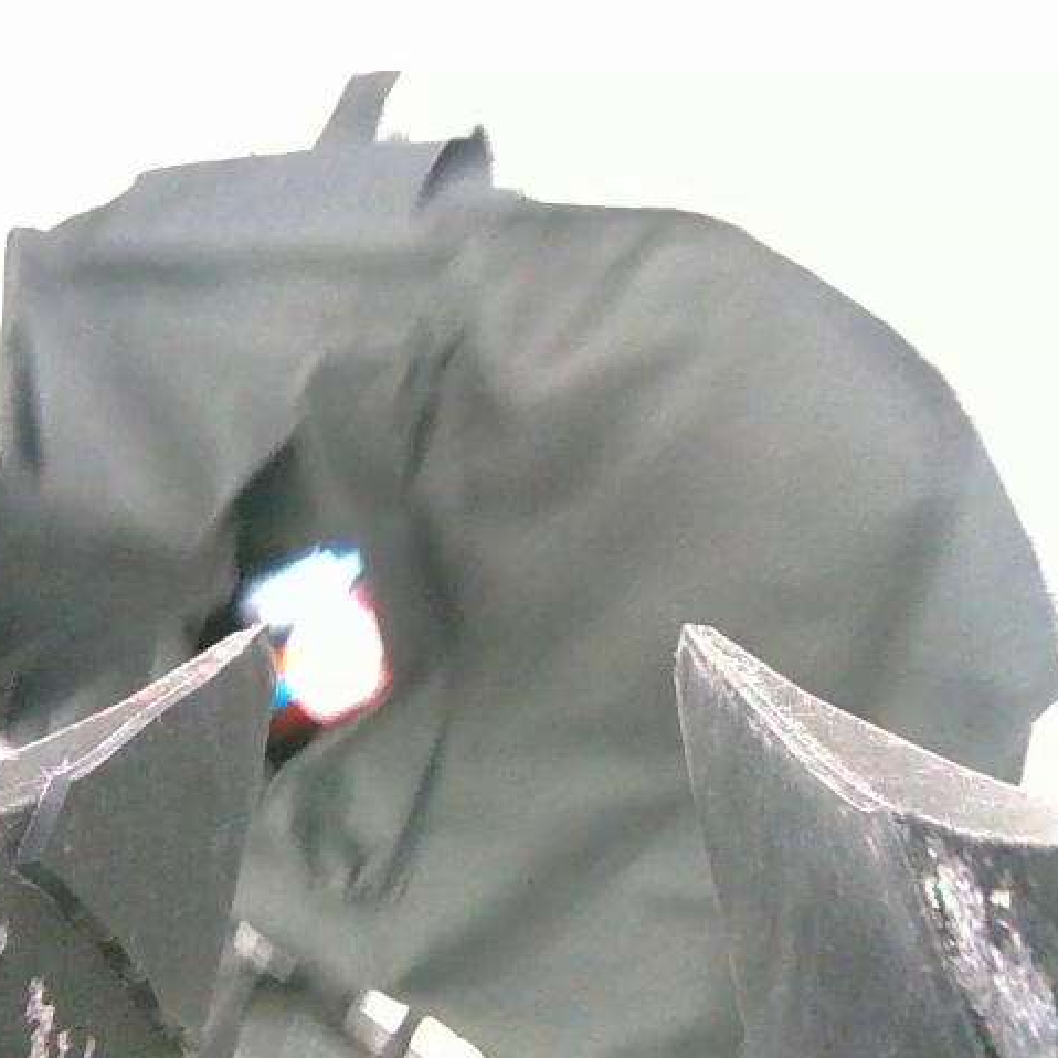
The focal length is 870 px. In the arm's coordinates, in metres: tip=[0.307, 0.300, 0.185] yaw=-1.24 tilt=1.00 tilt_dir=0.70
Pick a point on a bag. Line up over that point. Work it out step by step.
Bag: at (590, 429)
Spot straight below the gripper: (709, 609)
Error right in the picture ≈ -0.036 m
Error up in the picture ≈ 0.058 m
Picture right, in the arm's axes = (cos(yaw), sin(yaw)) = (cos(-1.24), sin(-1.24)) = (0.325, -0.946)
Picture up, in the arm's axes = (-sin(yaw), cos(yaw)) = (0.946, 0.325)
Move = error right * picture right + error up * picture up = -0.036 * (0.325, -0.946) + 0.058 * (0.946, 0.325) = (0.043, 0.053) m
Goal = tip + move = (0.307, 0.300) + (0.043, 0.053) = (0.350, 0.353) m
Distance to move = sqrt(0.043^2 + 0.053^2) = 0.068 m
Already lined up (within 0.02 m)? 0.068 >= 0.02, so no
